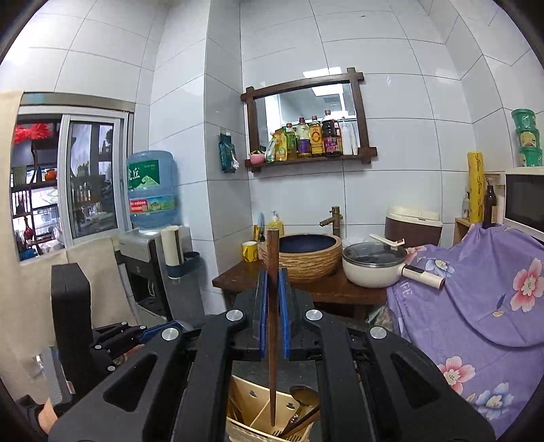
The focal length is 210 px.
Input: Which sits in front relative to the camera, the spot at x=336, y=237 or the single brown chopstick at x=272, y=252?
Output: single brown chopstick at x=272, y=252
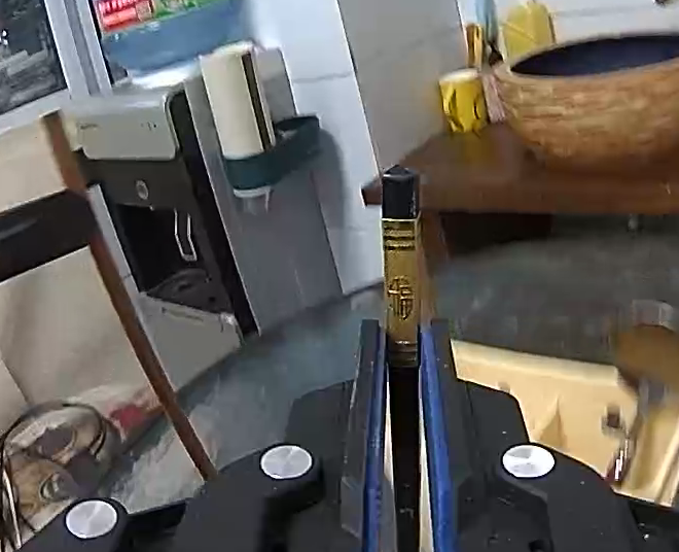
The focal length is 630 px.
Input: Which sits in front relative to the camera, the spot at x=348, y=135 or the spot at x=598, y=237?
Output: spot at x=598, y=237
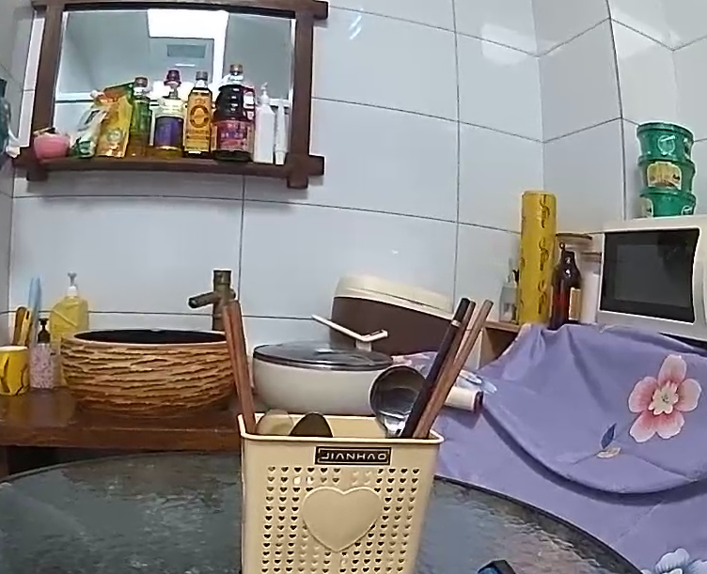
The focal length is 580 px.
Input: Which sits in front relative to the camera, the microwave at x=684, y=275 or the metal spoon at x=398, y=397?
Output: metal spoon
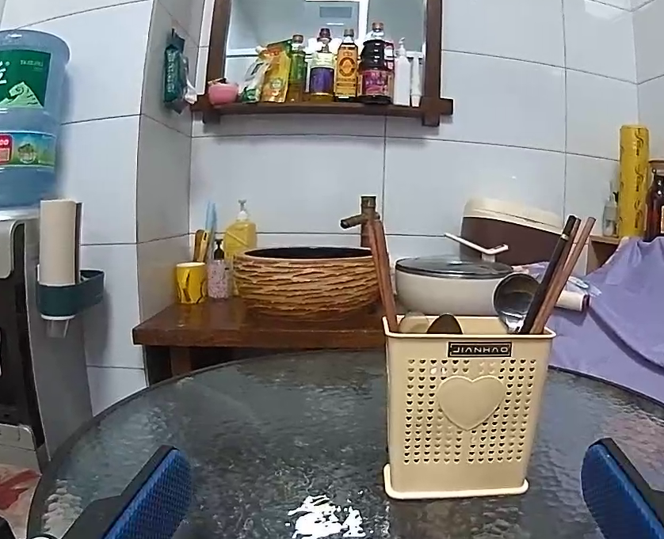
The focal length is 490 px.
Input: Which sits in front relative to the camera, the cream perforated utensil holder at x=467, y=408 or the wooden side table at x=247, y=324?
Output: cream perforated utensil holder
